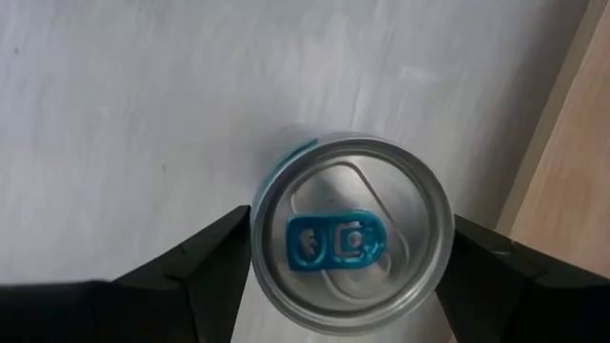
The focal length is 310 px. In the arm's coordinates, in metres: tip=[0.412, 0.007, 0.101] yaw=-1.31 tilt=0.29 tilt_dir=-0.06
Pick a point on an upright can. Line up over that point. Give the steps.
Upright can: pixel (350, 236)
Spot straight below the gripper: (334, 223)
Gap right in the picture ≈ 0.000 m
Gap up in the picture ≈ 0.003 m
Picture right, in the arm's axes = (cos(yaw), sin(yaw)) = (cos(-1.31), sin(-1.31)) = (0.258, -0.966)
Picture up, in the arm's axes = (-sin(yaw), cos(yaw)) = (0.966, 0.258)
Move = gap right * picture right + gap up * picture up = 0.000 * (0.258, -0.966) + 0.003 * (0.966, 0.258) = (0.003, 0.001) m
Target = tip + move = (0.412, 0.007) + (0.003, 0.001) = (0.415, 0.008) m
Distance to move = sqrt(0.003^2 + 0.001^2) = 0.003 m
Lined up to begin with (within 0.02 m)? 0.003 < 0.02, so yes
